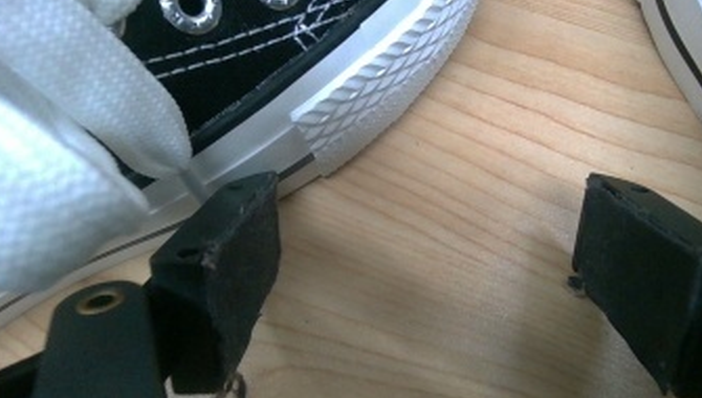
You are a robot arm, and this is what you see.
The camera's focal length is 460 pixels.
Estimate the real-world distance between the black-and-white sneaker at pixel [256, 49] and the spot at pixel [466, 45].
=> About 7.4 centimeters
distance the spot at pixel [248, 264] and the spot at pixel [42, 306]
=> About 5.9 centimeters
Work out how far the black-and-white sneaker at pixel [256, 49] is from the camera's viewpoint.
=> About 8.9 centimeters
closer one? the spot at pixel [581, 300] / the spot at pixel [466, 45]
=> The spot at pixel [581, 300]
